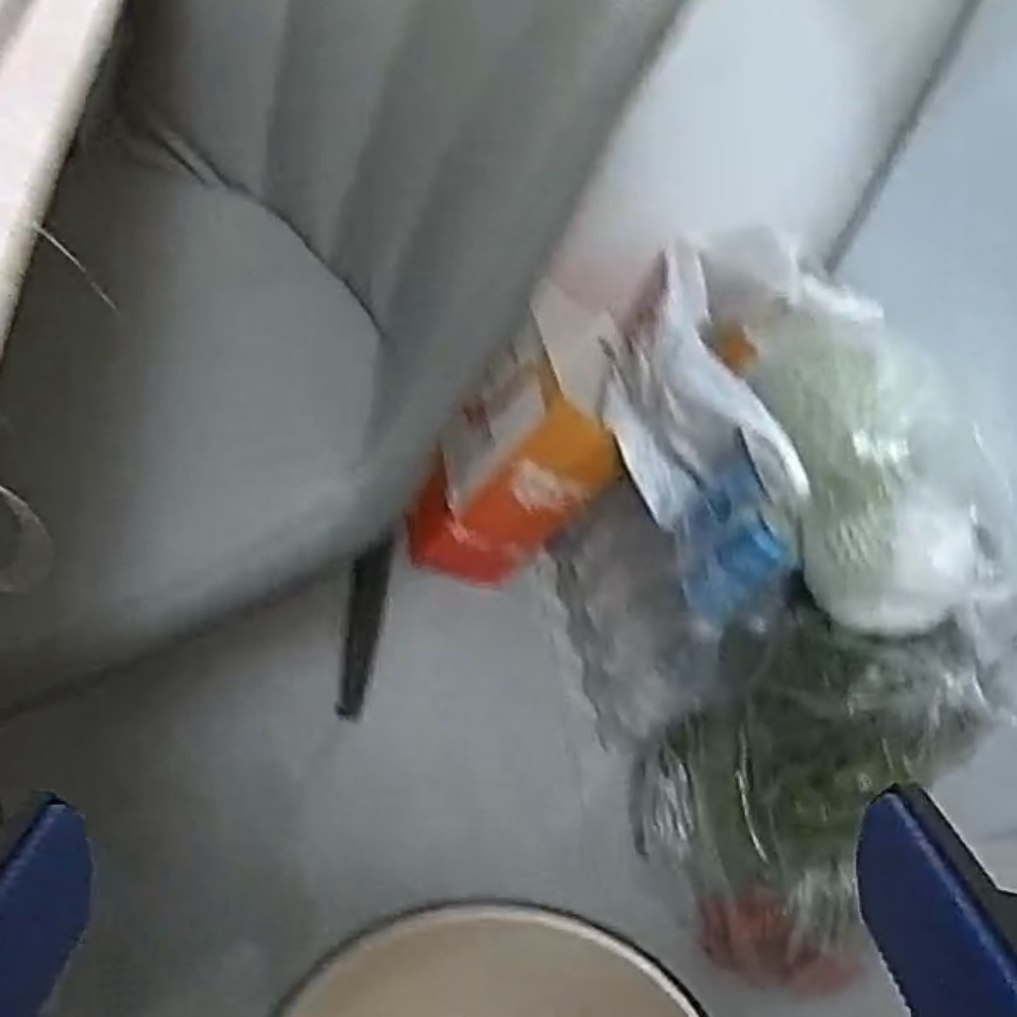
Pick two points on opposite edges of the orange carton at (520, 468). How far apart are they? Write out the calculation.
Actual span: about 30.5 cm
Opposite edges: (450, 572), (612, 332)
Span in the image = sqrt((612 - 450)^2 + (572 - 332)^2) = 290 px
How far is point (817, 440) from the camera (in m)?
0.82
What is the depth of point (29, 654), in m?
0.50
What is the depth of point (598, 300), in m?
1.12
